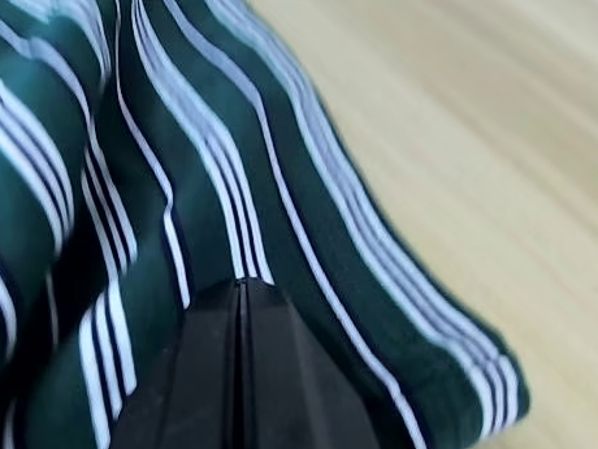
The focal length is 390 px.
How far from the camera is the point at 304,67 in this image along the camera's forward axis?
14.9 cm

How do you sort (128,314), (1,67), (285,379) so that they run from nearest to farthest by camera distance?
(285,379) < (128,314) < (1,67)

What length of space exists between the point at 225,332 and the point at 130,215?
5.3cm

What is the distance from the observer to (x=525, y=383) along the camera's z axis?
0.356 ft

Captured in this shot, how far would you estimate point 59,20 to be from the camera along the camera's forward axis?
5.01 inches

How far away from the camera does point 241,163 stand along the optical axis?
118 millimetres

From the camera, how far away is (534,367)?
11.5 cm

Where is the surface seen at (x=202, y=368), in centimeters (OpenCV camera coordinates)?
(-1.6, 2.5, 6.5)

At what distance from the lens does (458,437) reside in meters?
0.09

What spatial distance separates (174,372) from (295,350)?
0.069 ft

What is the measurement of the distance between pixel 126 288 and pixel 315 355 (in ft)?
0.17

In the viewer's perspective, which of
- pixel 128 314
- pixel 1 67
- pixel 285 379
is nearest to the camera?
pixel 285 379

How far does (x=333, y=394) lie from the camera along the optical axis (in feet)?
0.20

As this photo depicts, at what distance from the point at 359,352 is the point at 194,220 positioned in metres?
0.06

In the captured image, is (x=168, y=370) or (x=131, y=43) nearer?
(x=168, y=370)

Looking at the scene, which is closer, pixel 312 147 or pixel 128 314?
pixel 128 314

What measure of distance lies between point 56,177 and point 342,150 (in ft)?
0.28

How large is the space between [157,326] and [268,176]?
0.05m

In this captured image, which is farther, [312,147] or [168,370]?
[312,147]

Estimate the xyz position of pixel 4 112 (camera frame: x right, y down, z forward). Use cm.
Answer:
(-8.0, -3.0, 10.0)

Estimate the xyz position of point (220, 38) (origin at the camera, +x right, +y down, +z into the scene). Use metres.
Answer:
(-0.029, -0.068, 0.145)

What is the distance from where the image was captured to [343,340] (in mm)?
101

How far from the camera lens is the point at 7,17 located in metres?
0.13
